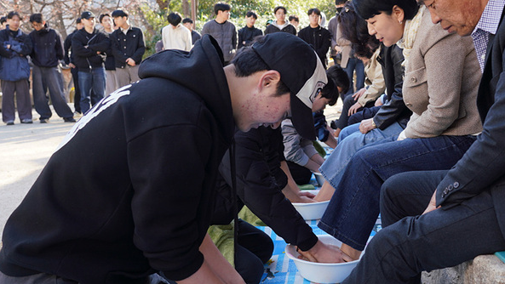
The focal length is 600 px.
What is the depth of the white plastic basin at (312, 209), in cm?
357.8
